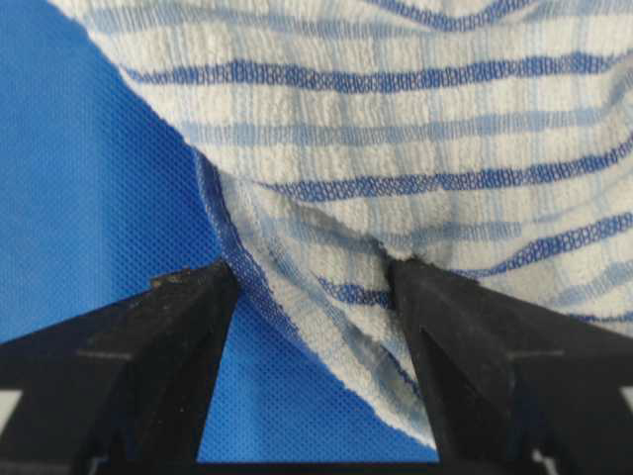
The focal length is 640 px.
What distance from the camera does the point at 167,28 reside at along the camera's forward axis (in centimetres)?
11.6

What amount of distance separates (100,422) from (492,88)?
0.10 m

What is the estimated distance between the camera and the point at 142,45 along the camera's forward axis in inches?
4.58

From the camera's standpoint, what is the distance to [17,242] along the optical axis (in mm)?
170

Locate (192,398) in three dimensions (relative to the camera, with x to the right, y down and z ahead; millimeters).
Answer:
(-23, 29, 122)

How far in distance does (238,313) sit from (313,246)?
0.147 feet

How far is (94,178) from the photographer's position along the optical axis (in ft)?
0.55

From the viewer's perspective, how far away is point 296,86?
0.412 ft

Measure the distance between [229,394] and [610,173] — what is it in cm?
10.9

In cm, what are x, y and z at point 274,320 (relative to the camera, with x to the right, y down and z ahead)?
(-0.9, 1.7, 14.6)

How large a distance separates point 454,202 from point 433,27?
0.04 meters

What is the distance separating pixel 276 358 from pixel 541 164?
0.08 metres

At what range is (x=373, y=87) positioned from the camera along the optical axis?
134mm

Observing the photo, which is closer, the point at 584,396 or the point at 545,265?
the point at 584,396

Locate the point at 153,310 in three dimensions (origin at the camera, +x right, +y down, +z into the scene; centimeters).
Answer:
(-2.6, 1.1, 10.7)

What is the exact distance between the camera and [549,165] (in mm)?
144

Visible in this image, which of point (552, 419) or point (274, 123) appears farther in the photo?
point (274, 123)

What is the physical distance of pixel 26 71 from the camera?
0.17 metres

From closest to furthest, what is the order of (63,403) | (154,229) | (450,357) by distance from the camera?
(63,403)
(450,357)
(154,229)

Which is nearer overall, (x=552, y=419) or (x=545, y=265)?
(x=552, y=419)

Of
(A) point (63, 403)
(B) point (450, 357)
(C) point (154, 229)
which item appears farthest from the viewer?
(C) point (154, 229)

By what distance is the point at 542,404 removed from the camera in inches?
3.14
